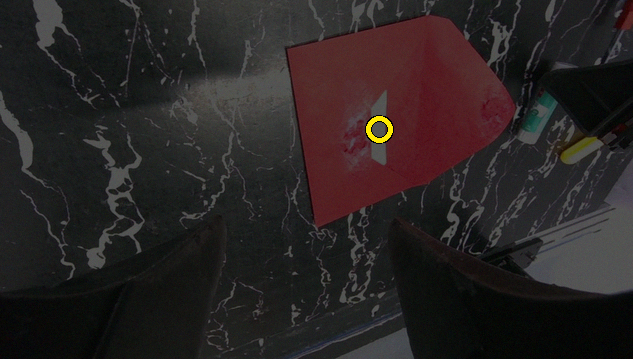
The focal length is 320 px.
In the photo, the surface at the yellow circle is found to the right of the gripper.
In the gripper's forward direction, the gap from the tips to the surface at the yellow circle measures 12.8 centimeters.
